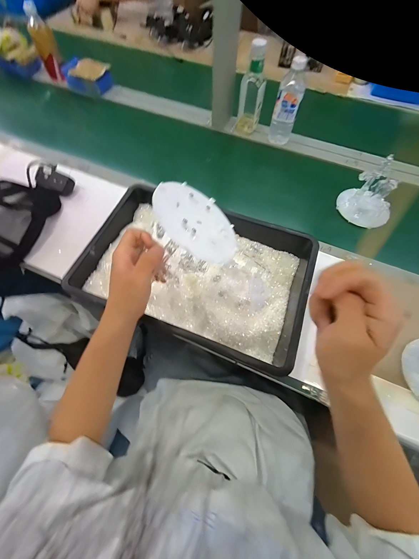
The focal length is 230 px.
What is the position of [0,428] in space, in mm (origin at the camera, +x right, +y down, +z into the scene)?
(-644, 461, 704)

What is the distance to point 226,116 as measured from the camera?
0.73 meters

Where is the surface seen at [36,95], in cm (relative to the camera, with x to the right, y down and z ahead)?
(-69.7, -74.2, 92.1)

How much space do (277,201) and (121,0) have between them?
3.894ft

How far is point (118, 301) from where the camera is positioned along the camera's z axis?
0.30m

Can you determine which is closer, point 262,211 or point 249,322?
point 249,322

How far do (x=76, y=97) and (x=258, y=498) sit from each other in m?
1.29

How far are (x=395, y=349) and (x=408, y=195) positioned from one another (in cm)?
46.0

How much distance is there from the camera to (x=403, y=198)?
64.4 cm

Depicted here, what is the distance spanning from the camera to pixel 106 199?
25.95 inches

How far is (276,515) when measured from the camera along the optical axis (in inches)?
10.33

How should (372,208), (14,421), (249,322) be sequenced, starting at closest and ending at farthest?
(249,322)
(372,208)
(14,421)

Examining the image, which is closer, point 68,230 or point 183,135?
point 68,230

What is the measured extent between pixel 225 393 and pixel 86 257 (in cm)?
38.3

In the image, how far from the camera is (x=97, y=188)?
24.67 inches

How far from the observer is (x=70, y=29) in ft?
3.34

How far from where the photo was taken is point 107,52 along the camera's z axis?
2.841ft

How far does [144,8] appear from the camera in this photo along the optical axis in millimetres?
1044

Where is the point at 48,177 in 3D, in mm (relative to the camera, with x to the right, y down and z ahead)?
(-417, -263, 588)

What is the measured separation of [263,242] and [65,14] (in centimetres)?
143.6

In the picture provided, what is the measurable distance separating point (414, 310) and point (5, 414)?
1.15 m

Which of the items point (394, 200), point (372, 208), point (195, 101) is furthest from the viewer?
point (195, 101)
